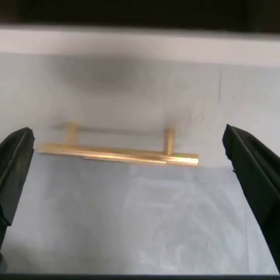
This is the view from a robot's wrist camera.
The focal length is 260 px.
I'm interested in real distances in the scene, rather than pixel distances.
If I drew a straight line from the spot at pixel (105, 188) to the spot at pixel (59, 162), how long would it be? 14.2 cm
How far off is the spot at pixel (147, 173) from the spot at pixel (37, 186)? 29.6 cm
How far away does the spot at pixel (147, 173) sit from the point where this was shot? 67.3 cm
